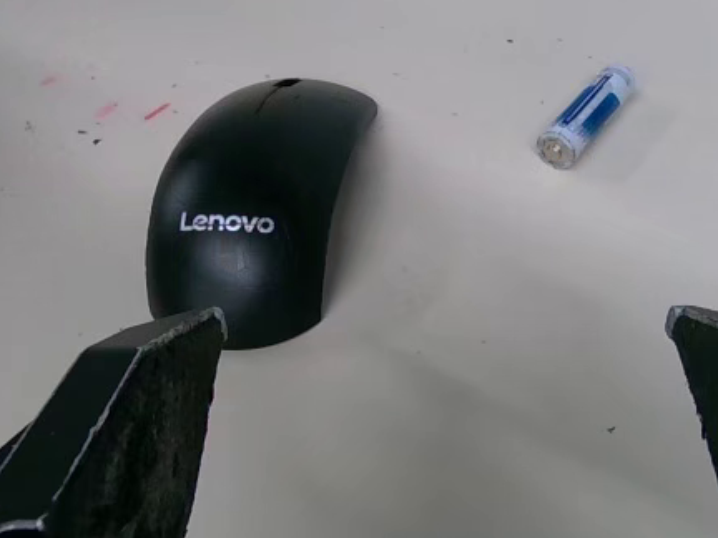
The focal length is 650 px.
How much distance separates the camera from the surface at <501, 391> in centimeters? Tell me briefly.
Roughly 15.5 cm from the viewpoint.
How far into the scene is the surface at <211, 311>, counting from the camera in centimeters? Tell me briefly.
Close to 10.4 cm.
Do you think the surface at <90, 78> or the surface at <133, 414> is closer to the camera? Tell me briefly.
I'd say the surface at <133, 414>.
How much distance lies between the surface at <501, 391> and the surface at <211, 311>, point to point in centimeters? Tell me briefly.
~8.0 cm
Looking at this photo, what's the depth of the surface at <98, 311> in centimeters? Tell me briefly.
Around 18.7 cm.
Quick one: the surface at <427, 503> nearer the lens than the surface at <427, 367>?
yes
